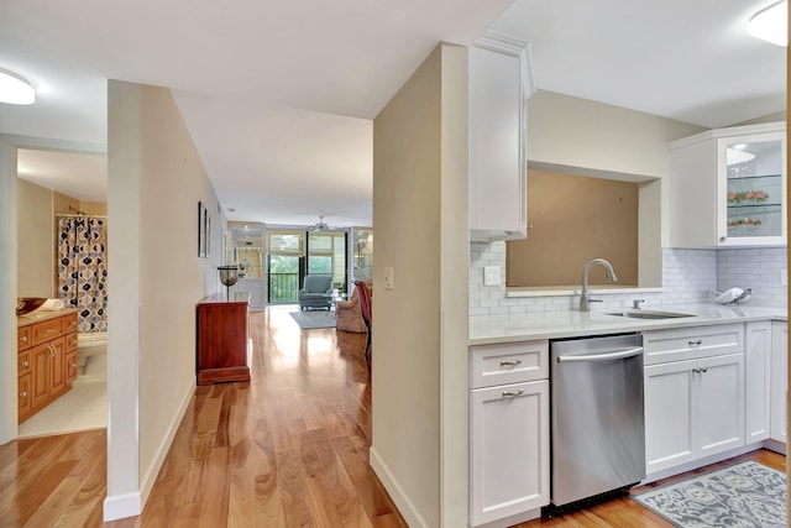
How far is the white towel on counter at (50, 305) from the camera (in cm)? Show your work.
Endpoints: (37, 308), (64, 308)
Real size ~ 24.7 cm
Apparent size = 64 - 37 = 27 px
Focal length ~ 360 px
Depth = focal length * real size / apparent size = 360 * 24.7 / 27 = 329.3 cm
